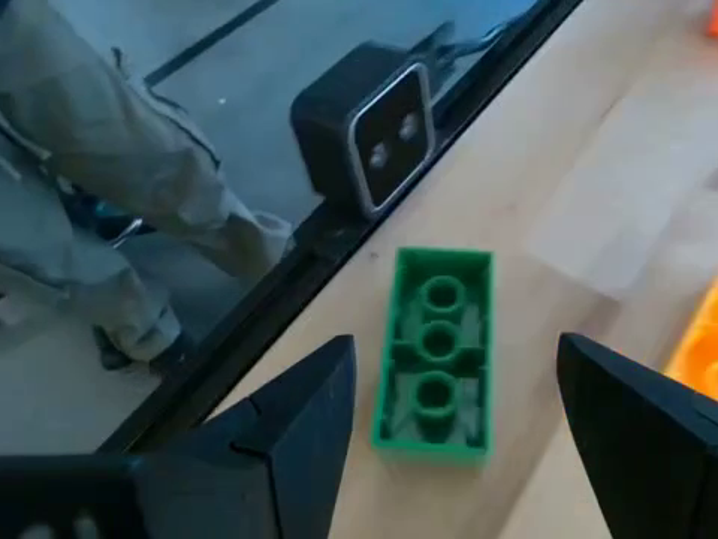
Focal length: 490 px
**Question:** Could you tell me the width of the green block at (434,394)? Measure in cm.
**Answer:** 3.1 cm

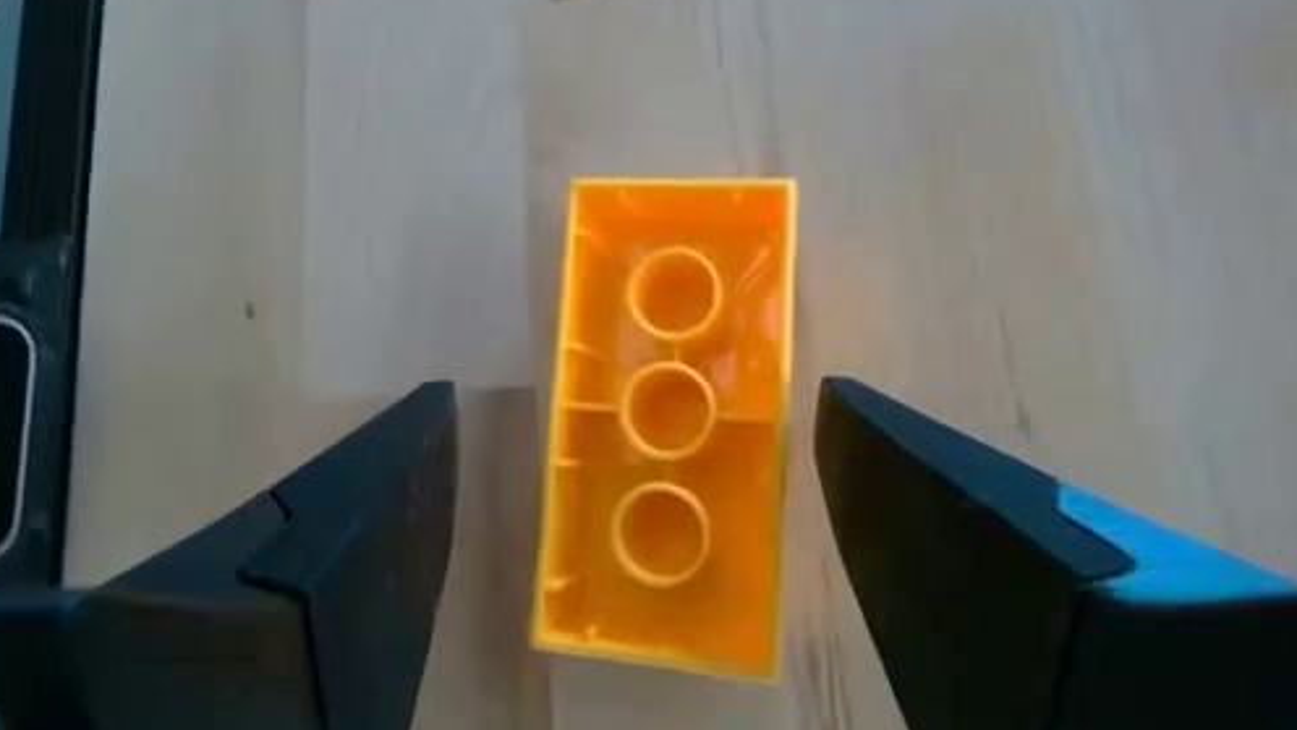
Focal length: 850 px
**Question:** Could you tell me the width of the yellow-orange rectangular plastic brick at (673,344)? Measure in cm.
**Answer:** 3.1 cm

